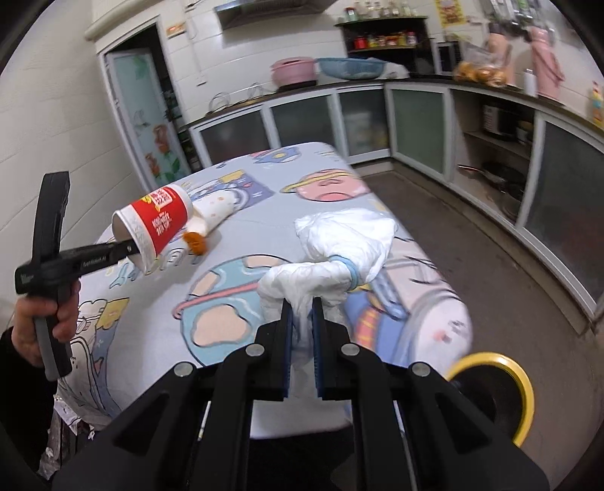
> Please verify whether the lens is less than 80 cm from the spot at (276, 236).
Yes
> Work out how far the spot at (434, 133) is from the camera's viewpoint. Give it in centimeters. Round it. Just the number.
108
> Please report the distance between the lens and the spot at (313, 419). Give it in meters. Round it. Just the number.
0.15
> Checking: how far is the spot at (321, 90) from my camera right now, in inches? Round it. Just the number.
50
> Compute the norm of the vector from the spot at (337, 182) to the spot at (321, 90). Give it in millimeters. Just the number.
1224
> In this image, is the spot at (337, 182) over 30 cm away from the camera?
Yes
